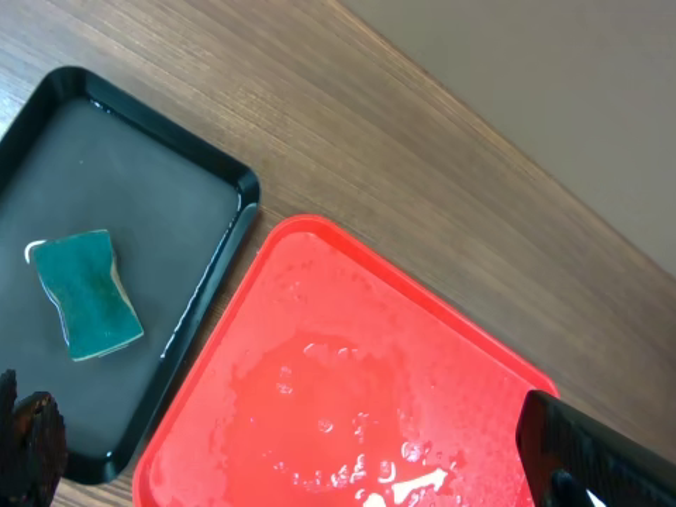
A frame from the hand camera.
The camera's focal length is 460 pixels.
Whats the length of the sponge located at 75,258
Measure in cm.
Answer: about 8.9 cm
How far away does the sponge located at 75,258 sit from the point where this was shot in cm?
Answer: about 33.6 cm
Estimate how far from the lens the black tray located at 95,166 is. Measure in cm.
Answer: about 37.6 cm
